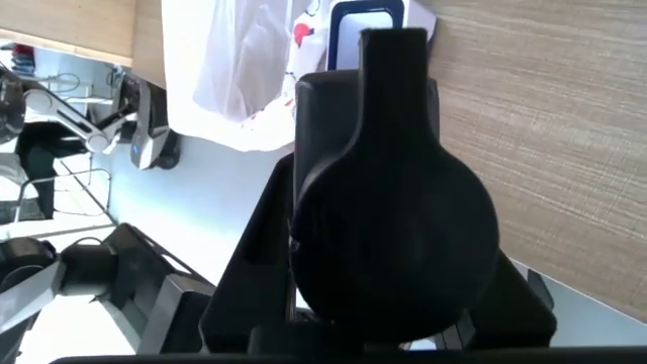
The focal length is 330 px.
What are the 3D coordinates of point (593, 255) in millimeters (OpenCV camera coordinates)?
(219, 61, 263)

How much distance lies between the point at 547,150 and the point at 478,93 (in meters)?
0.079

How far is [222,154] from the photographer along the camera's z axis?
5.652 feet

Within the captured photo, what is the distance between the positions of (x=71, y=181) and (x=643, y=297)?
336.4cm

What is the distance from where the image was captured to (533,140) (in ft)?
0.943

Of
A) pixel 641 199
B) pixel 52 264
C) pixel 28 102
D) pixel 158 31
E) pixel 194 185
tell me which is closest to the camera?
pixel 641 199

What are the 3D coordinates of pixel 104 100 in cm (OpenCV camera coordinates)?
(-154.0, -56.4, 233.1)

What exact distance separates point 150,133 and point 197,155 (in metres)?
0.267

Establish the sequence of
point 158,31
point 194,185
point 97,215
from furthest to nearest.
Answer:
point 97,215 > point 194,185 > point 158,31

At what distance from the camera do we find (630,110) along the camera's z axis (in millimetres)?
247

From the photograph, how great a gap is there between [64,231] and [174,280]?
2698mm

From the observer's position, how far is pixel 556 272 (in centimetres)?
28.0

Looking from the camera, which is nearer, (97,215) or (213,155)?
(213,155)

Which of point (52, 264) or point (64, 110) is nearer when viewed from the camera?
point (52, 264)

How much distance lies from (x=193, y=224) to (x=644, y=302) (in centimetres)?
193.8

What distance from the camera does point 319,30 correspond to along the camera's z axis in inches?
13.87

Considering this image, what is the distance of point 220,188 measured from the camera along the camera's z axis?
5.709 ft

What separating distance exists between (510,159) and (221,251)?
1.648 meters

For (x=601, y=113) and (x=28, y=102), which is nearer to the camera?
(x=601, y=113)

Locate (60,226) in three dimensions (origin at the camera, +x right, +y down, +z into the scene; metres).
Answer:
(-2.016, 0.362, 2.527)

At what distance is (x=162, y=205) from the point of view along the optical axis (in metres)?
2.134

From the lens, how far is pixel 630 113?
247 millimetres

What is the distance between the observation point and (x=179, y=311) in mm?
447
